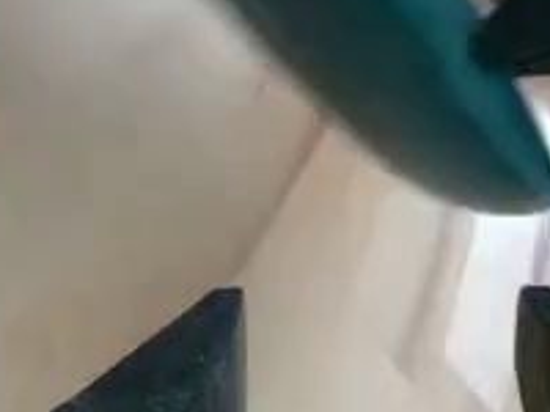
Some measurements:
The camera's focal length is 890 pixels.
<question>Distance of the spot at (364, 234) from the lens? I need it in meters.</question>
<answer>0.341 meters</answer>
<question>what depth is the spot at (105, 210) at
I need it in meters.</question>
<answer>0.251 meters</answer>
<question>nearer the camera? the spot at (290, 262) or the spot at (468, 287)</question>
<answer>The spot at (290, 262)</answer>
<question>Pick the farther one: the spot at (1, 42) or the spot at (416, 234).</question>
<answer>The spot at (416, 234)</answer>
